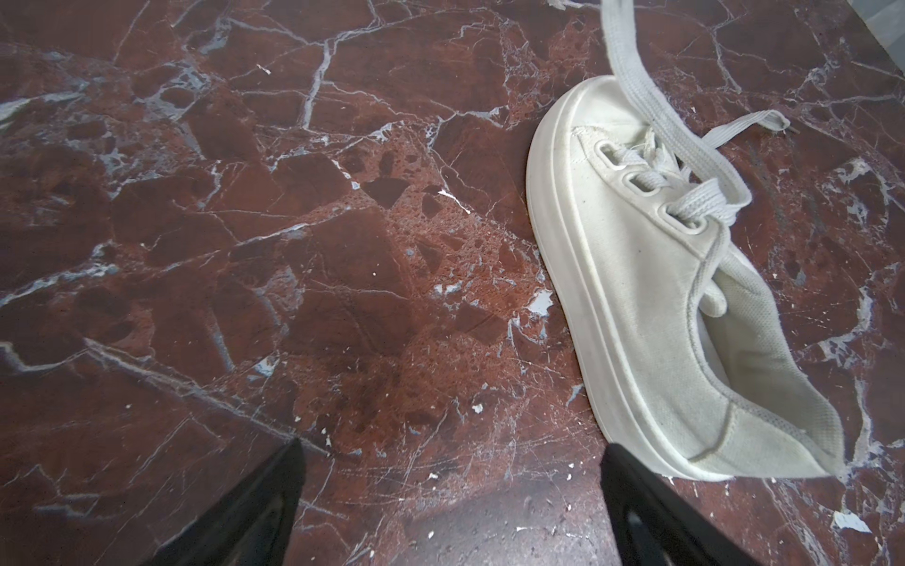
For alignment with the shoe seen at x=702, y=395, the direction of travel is right.
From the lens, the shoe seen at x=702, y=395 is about 15 cm away.
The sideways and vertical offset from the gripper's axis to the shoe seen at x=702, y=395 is 12 cm right and 2 cm down.
